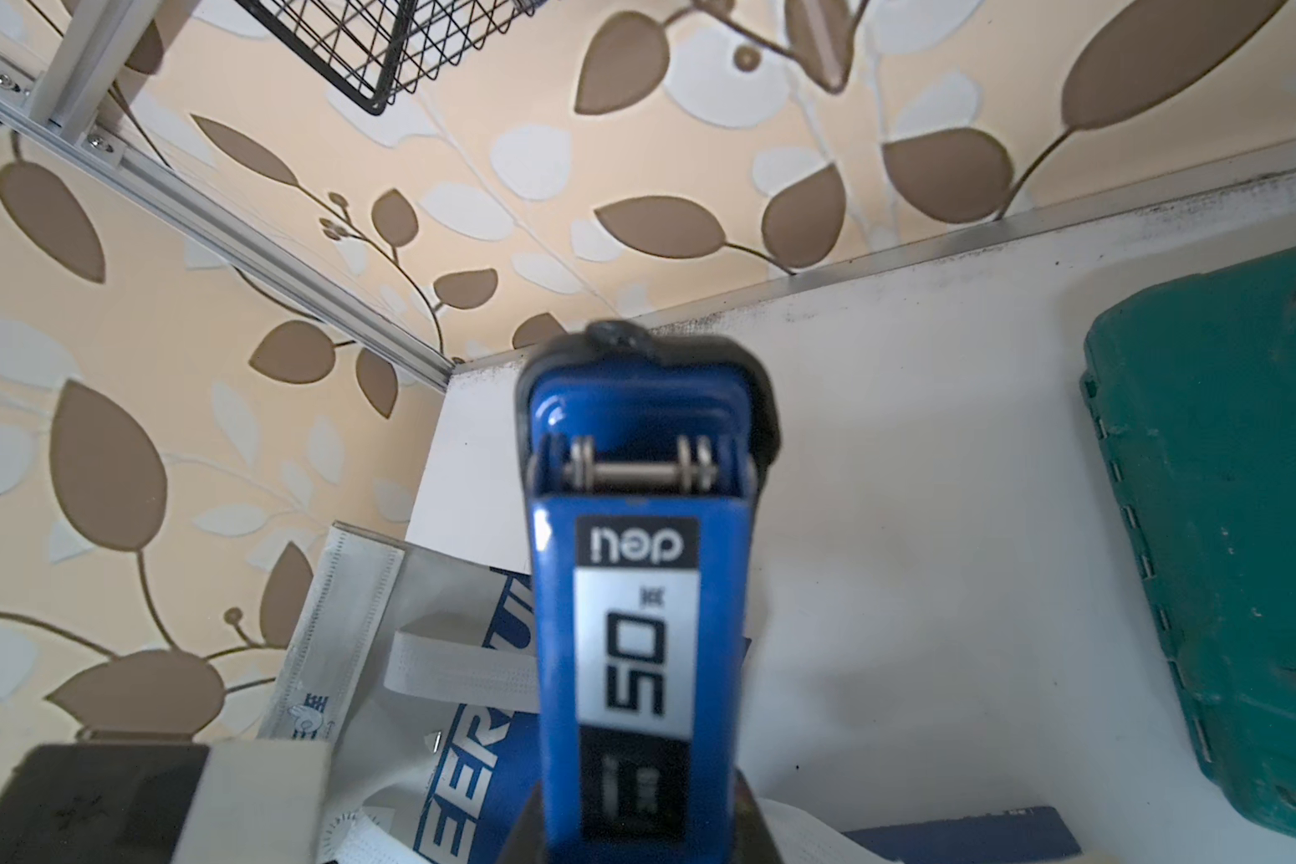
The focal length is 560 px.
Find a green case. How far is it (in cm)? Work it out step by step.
Location: (1269, 538)
Edge pixels: (1247, 262), (1247, 819)
Size in the image = 819 - 262 = 557 px
Actual size ~ 23.5 cm
Depth = focal length * actual size / size in the image = 560 * 23.5 / 557 = 23.6 cm
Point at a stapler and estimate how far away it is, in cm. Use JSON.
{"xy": [625, 626], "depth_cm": 5.6}
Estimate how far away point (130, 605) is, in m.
0.553
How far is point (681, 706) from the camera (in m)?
0.058
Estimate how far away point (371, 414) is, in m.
0.756
